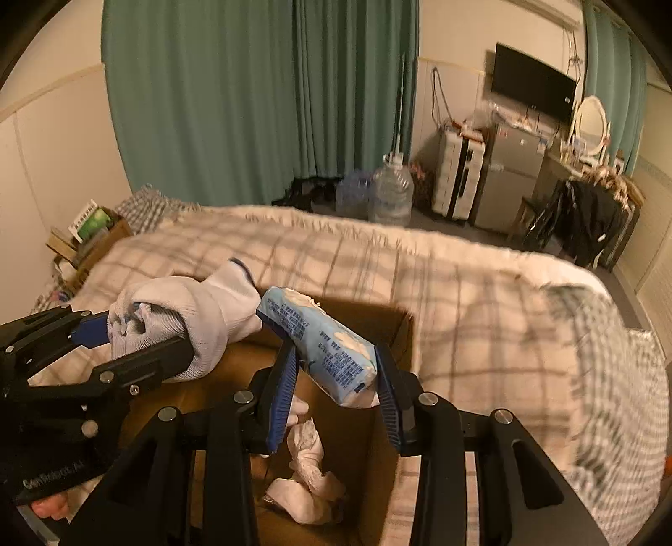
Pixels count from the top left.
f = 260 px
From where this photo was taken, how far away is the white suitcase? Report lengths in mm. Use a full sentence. The range from the camera to the white suitcase is 1463 mm.
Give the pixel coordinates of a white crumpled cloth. [306, 474]
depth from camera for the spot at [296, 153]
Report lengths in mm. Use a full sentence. From the viewpoint of this photo, the spot at [296, 153] is 1999 mm away.
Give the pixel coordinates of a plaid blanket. [462, 294]
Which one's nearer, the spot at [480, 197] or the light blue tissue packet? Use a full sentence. Out of the spot at [480, 197] and the light blue tissue packet, closest to the camera is the light blue tissue packet.
